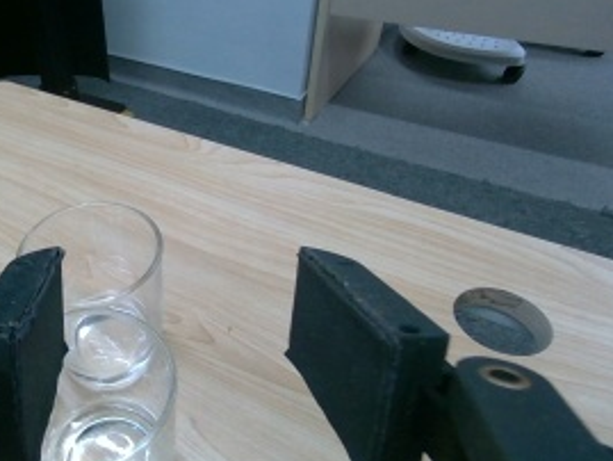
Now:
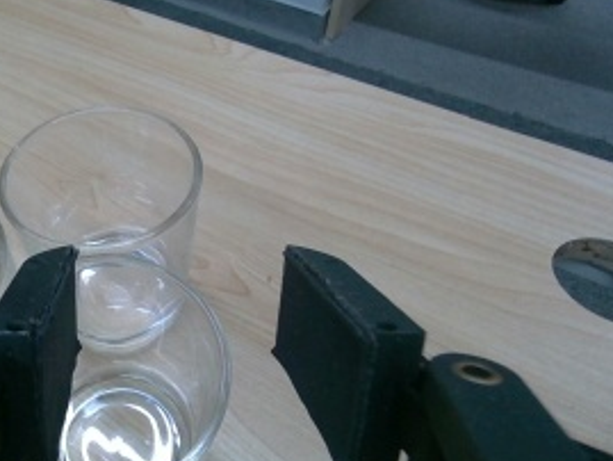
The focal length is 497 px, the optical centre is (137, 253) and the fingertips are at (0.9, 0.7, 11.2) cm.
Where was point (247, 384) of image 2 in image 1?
[211, 412]
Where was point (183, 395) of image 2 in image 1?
[156, 417]
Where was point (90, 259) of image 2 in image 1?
[83, 311]
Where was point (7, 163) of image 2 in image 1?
[22, 245]
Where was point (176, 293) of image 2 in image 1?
[151, 341]
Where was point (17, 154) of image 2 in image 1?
[28, 238]
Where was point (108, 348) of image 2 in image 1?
[99, 386]
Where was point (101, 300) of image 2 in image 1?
[95, 351]
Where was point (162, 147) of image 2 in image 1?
[141, 228]
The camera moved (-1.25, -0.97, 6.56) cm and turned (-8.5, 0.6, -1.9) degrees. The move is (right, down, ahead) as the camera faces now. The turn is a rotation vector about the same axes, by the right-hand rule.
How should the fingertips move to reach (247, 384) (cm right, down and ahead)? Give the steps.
In image 1: (211, 412)
Lens distortion: small
Corrected for the turn = (211, 412) rotated by (8.5, -0.6, 1.9) degrees = (199, 336)
Parallax in x = 199 - 247 = -48 px
Pixels from centre = 199 - 137 = 62 px
Depth = (focal length * move right - pixels from centre * move ahead) / parallax = (497 * (-1.25) - 62 * 6.56) / (-48) = (-621.25 - 406.72) / (-48) = -1027.97 / (-48) = 21.4 cm
Right of the camera = (x - centre x) * depth / focal length = (247 - 137) * 21.4 / 497 = 4.7 cm
Down from the camera = (y - centre y) * depth / focal length = (384 - 253) * 21.4 / 497 = 5.6 cm
Offset = (right, down, depth) - fingertips = (4.7, 5.6, 21.4) - (0.9, 0.7, 11.2) = (3.8, 4.9, 10.2) cm
Between the fingers? no
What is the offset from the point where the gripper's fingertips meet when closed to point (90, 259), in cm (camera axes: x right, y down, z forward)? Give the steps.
In image 1: (83, 311)
Lens distortion: small
Corrected for the turn = (83, 311) rotated by (8.5, -0.6, 1.9) degrees = (77, 235)
Parallax in y = 235 - 259 = -24 px
Pixels from centre = 235 - 253 = -18 px
Depth = (focal length * move down - pixels from centre * move ahead) / parallax = (497 * (-0.97) - (-18) * 6.56) / (-24) = (-482.09 - (-118.08)) / (-24) = -364.01 / (-24) = 15.2 cm
Right of the camera = (x - centre x) * depth / focal length = (90 - 137) * 15.2 / 497 = -1.4 cm
Down from the camera = (y - centre y) * depth / focal length = (259 - 253) * 15.2 / 497 = 0.2 cm
Offset = (right, down, depth) - fingertips = (-1.4, 0.2, 15.2) - (0.9, 0.7, 11.2) = (-2.3, -0.5, 4.0) cm
Between the fingers? no
